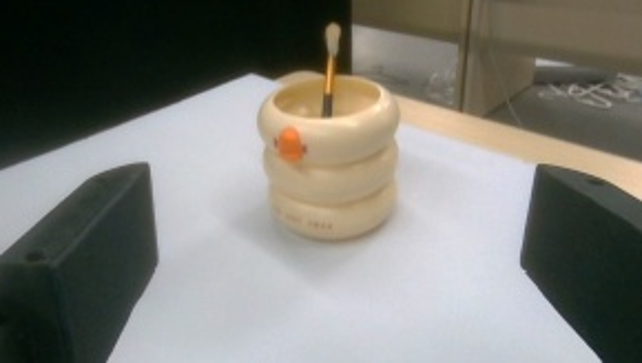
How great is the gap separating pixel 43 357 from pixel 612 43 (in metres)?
1.849

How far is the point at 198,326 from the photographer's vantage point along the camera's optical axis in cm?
30.3

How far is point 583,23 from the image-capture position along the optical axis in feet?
5.237

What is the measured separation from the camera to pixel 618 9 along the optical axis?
151.0 centimetres

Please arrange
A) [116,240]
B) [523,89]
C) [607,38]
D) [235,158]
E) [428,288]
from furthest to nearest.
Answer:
[523,89], [607,38], [235,158], [428,288], [116,240]

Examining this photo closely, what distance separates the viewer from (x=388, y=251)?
0.354 m

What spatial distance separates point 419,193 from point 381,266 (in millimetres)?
95

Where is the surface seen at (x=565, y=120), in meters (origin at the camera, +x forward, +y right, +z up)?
(2.077, 1.030, 0.260)

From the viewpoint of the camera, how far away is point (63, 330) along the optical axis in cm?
6.6

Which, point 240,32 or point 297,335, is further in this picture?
point 240,32

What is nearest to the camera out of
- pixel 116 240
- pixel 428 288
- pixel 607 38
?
pixel 116 240

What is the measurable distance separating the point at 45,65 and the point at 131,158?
0.516 metres

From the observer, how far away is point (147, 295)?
327mm

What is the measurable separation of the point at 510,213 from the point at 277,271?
186 millimetres

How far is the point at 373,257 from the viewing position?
13.73 inches

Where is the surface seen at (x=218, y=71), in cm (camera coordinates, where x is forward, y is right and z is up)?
(118.8, -26.0, 27.7)

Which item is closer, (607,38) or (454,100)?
(607,38)

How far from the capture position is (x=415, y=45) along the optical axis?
287.5 centimetres

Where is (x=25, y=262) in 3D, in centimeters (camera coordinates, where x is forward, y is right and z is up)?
(6.2, -4.0, -1.1)

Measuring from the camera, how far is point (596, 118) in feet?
6.813

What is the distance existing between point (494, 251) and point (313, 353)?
0.151 metres

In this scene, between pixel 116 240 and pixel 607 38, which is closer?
pixel 116 240

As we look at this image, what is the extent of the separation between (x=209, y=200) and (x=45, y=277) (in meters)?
0.364
